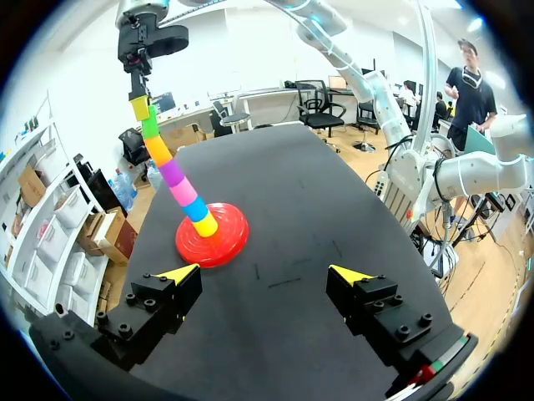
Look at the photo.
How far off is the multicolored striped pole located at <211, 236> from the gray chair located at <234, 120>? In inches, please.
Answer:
~59.4 inches
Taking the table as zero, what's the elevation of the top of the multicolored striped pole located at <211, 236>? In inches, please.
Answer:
~11.3 inches
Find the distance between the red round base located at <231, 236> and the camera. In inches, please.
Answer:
~13.9 inches
